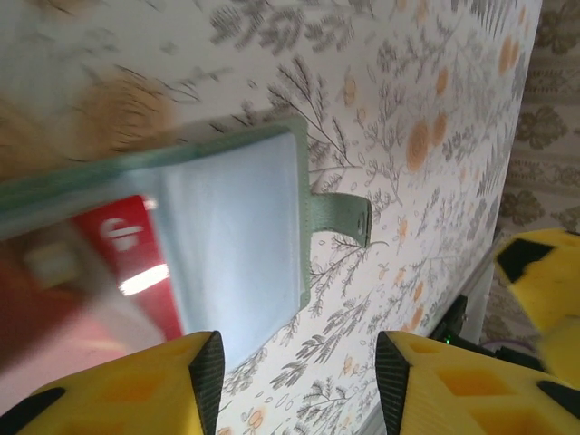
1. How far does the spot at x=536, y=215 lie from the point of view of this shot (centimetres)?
~59.1 cm.
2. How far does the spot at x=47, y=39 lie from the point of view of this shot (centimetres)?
~8.7 cm.
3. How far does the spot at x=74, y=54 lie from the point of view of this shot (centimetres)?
~9.2 cm.
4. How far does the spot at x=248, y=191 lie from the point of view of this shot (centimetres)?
~13.6 cm.
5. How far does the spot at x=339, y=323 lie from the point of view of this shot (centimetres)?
~24.4 cm.
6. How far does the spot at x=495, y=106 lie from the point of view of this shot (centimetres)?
~40.7 cm.
